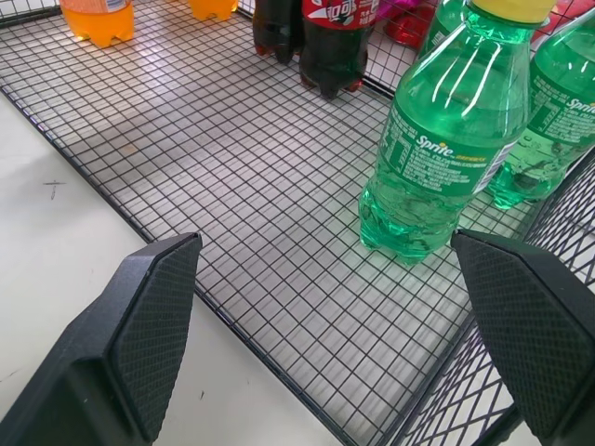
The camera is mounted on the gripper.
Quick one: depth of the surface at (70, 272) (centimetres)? 22.0 centimetres
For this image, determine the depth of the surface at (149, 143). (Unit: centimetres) 30.0 centimetres
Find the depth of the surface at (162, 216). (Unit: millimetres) 254 millimetres
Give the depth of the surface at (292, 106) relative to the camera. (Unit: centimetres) 35.3 centimetres
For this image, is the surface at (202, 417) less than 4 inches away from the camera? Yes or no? no
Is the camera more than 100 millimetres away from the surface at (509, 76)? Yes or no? yes
